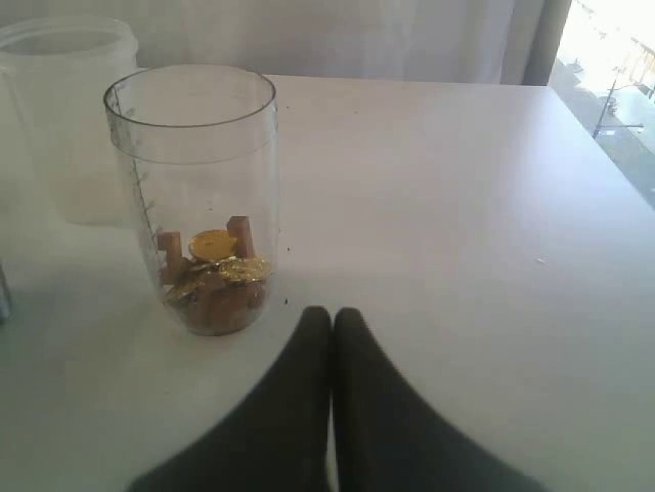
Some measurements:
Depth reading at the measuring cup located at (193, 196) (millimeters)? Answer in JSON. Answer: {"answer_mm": 261}
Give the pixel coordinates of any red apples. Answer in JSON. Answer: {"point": null}
